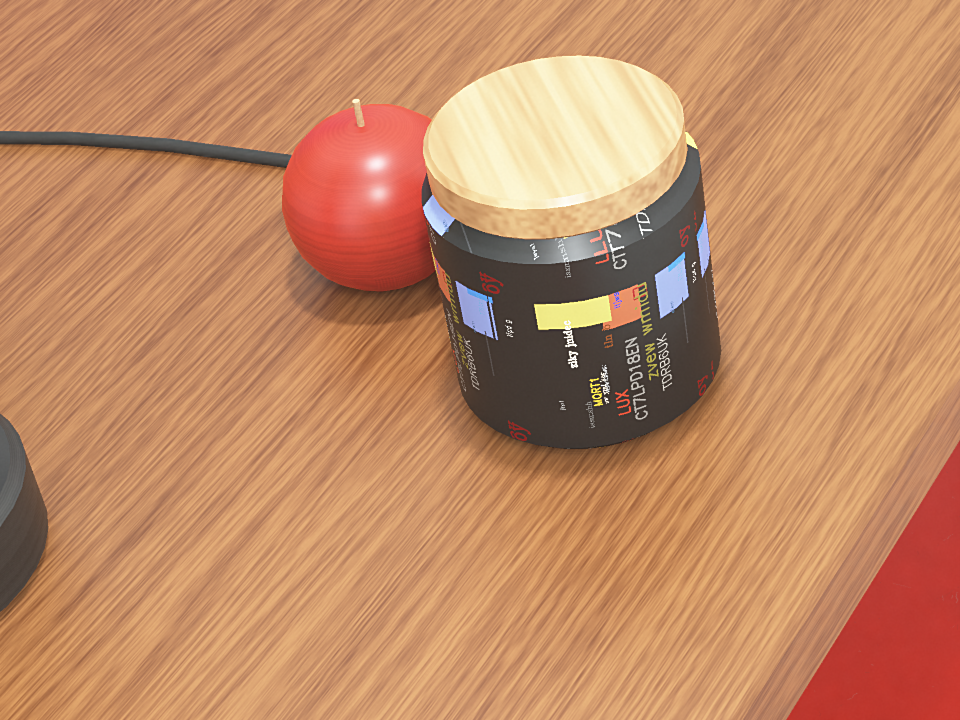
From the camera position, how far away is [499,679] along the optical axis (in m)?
0.689

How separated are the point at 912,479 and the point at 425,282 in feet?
0.645

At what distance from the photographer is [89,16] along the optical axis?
3.370ft

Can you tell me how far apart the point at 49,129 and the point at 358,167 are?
0.692ft

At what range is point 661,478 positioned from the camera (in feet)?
2.444

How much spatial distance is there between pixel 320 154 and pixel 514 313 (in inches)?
4.87

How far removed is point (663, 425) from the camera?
76.4 cm

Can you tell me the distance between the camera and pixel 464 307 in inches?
29.00

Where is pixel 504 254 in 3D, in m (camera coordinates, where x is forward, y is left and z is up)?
(0.710, -0.007, 0.032)

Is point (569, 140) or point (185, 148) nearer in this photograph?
point (569, 140)

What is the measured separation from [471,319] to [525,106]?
0.069m

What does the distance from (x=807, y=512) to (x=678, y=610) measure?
56 mm

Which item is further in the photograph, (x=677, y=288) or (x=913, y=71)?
(x=913, y=71)

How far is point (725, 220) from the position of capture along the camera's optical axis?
0.844 metres

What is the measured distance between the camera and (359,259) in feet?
2.654

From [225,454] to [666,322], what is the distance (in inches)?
6.30

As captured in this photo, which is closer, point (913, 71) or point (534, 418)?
point (534, 418)

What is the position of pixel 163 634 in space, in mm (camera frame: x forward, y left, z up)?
(725, 98, -85)

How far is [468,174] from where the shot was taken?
71.3 centimetres

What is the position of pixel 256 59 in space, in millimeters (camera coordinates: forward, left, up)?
(978, 94, 126)

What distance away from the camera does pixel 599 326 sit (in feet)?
2.367
